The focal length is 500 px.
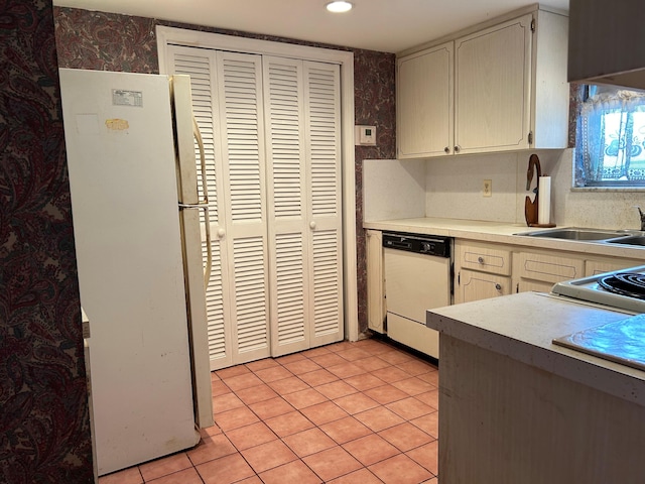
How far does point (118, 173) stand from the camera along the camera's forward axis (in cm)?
205

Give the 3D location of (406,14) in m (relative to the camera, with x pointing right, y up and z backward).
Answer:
(0.48, 1.31, -2.87)

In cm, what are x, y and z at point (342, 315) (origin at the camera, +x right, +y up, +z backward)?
(15, -56, -381)

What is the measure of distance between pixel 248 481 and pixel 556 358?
5.01 feet

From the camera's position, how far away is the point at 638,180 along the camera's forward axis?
273 centimetres

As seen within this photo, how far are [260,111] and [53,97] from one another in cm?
241

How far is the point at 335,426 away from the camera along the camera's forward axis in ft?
8.39

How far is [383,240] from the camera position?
360 cm

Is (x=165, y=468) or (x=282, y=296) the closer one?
(x=165, y=468)

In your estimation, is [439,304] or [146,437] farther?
[439,304]

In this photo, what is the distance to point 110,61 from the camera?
9.18 ft

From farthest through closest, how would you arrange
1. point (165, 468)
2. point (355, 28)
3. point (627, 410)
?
1. point (355, 28)
2. point (165, 468)
3. point (627, 410)

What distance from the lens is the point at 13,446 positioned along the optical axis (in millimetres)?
953

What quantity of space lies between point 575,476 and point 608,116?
239 cm

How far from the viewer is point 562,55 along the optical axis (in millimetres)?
2893

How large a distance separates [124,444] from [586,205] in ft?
9.04

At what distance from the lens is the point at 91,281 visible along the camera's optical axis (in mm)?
2039

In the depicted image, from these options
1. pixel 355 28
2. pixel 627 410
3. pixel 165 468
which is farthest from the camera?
pixel 355 28

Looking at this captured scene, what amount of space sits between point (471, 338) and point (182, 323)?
1.43m

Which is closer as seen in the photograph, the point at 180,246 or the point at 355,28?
the point at 180,246

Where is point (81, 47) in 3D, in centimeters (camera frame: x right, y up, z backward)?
(-132, 106, -272)

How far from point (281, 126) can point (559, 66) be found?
1.73m

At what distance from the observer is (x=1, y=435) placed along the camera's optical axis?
941 mm
